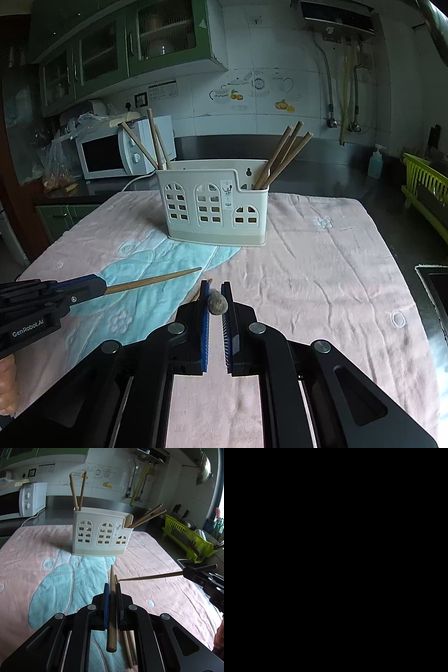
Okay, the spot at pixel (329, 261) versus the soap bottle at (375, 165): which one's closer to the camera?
the spot at pixel (329, 261)
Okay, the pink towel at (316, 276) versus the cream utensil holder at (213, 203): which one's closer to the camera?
the pink towel
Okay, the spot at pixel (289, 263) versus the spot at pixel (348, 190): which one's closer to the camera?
the spot at pixel (289, 263)
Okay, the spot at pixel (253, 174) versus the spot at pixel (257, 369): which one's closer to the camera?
the spot at pixel (257, 369)
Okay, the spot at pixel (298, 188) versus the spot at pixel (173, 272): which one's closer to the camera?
the spot at pixel (173, 272)
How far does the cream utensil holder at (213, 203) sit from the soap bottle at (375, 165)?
87.5 cm
